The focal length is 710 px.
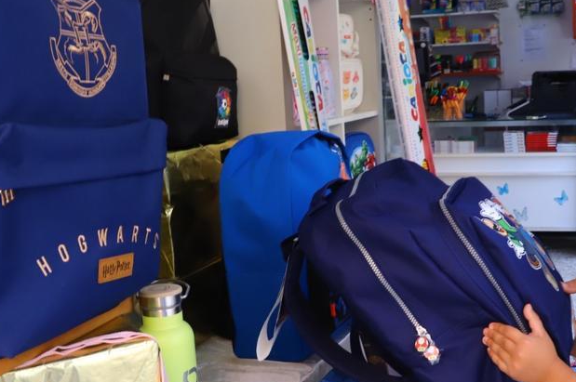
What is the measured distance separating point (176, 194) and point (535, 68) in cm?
557

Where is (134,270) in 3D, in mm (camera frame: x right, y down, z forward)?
(-203, 107, 976)

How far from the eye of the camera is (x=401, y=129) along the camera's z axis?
121 inches

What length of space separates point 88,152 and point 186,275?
2.25 feet

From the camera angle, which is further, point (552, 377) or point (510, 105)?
point (510, 105)

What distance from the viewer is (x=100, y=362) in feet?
2.81

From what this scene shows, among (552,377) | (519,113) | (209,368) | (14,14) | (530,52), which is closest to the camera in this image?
(14,14)

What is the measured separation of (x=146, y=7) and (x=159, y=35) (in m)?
0.07

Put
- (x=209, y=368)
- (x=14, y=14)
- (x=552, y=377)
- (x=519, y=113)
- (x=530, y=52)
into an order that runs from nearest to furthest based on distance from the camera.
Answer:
(x=14, y=14)
(x=552, y=377)
(x=209, y=368)
(x=519, y=113)
(x=530, y=52)

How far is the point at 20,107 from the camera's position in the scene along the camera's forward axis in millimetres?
806

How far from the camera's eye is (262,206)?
1379 millimetres

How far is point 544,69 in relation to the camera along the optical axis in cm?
636

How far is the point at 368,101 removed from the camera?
122 inches

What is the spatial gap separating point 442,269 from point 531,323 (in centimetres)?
15

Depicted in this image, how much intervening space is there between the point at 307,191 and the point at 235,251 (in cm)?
19

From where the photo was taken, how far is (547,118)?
4450mm

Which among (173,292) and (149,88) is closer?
(173,292)

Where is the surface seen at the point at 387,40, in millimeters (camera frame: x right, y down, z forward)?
(423, -637, 3002)

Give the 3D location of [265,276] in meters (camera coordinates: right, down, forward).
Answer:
(-0.04, 0.17, 1.40)

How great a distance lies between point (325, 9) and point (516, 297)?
1.79 metres

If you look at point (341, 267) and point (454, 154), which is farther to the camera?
point (454, 154)

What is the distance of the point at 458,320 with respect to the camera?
991mm

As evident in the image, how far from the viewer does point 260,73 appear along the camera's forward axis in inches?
80.9
